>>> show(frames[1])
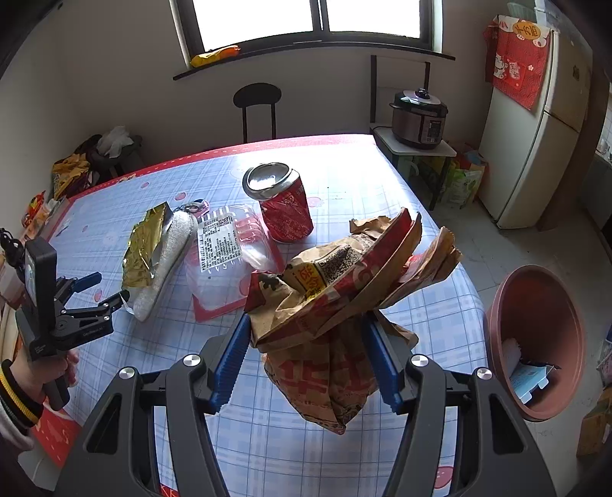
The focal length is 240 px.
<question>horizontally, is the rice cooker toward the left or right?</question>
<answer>Right.</answer>
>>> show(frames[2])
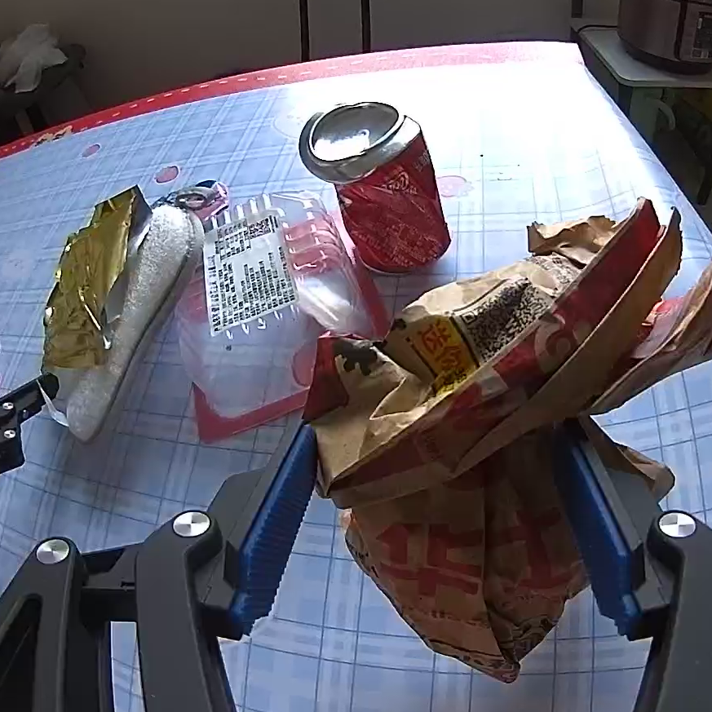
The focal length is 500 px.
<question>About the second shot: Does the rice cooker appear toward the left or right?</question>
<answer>Right.</answer>
